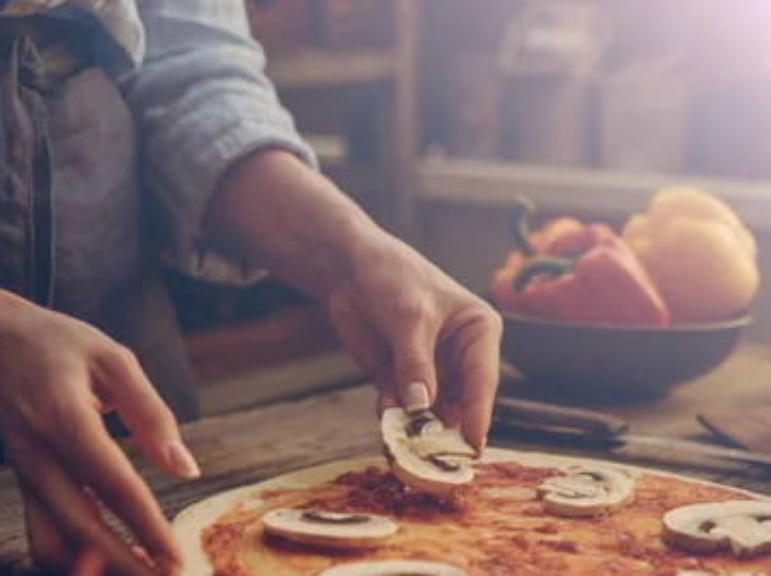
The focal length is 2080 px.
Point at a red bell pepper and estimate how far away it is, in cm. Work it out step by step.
Location: (575, 277)
Endpoints: (508, 257), (664, 303)
Apparent span = sqrt((664 - 508)^2 + (303 - 257)^2) = 163 px
Real span ≈ 11.9 cm
Distance from the camera = focal length * real span / apparent span = 2080 * 11.9 / 163 = 151.9 cm
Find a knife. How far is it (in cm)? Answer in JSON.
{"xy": [620, 434], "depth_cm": 138.6}
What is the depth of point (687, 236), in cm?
154.6
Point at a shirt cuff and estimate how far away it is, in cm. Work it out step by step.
Location: (201, 177)
Endpoints: (182, 270), (242, 106)
Apparent span = sqrt((242 - 182)^2 + (270 - 106)^2) = 175 px
Real span ≈ 12.0 cm
Distance from the camera = focal length * real span / apparent span = 2080 * 12.0 / 175 = 142.6 cm
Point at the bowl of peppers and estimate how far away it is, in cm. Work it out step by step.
Location: (627, 294)
Endpoints: (504, 320), (756, 270)
Apparent span = sqrt((756 - 504)^2 + (320 - 270)^2) = 257 px
Real span ≈ 18.9 cm
Distance from the camera = focal length * real span / apparent span = 2080 * 18.9 / 257 = 153.0 cm
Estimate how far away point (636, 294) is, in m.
1.504
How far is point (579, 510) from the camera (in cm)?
122.6
